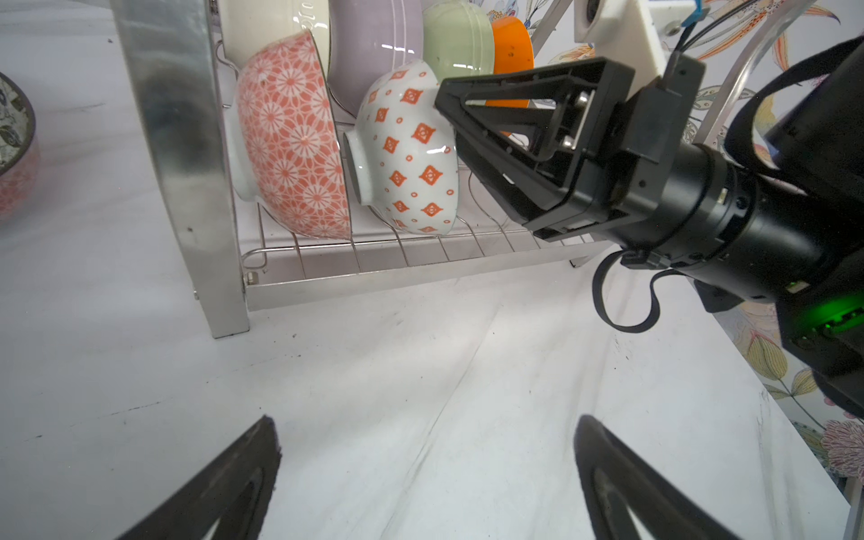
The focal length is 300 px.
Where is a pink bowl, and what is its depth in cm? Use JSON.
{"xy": [289, 140], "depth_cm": 14.5}
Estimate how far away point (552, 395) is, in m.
0.281
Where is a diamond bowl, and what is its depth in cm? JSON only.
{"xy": [410, 154], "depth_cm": 18.3}
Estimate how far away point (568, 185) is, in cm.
13.6
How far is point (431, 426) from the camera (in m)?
0.224
